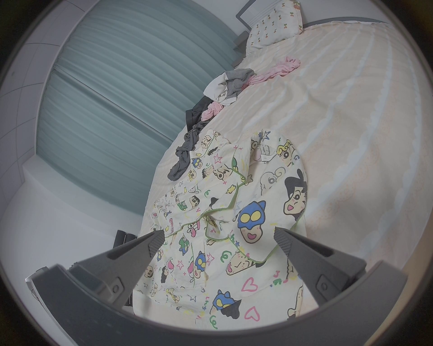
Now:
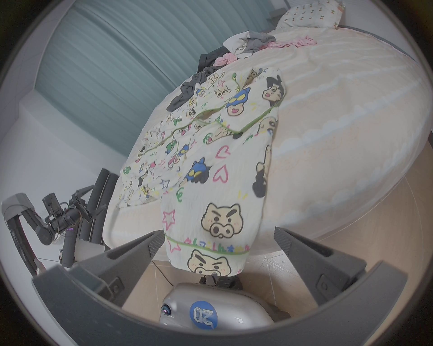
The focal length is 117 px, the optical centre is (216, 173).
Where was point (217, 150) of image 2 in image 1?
[242, 284]
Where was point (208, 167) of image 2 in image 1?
[237, 302]
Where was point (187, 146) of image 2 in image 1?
[203, 255]
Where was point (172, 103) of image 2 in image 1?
[171, 173]
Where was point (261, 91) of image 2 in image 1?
[282, 204]
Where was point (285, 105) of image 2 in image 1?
[313, 211]
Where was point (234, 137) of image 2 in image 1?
[257, 266]
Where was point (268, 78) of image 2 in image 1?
[287, 181]
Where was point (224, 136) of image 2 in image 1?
[246, 268]
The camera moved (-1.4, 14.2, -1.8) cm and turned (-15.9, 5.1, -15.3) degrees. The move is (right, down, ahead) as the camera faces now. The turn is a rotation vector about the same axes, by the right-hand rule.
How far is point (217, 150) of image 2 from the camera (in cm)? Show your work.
Match in image 1: (242, 284)
Lens distortion: too large to triangulate
Depth: about 16.6 cm
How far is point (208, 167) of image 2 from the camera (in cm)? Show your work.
Match in image 1: (237, 302)
Lens distortion: too large to triangulate
Depth: about 15.9 cm
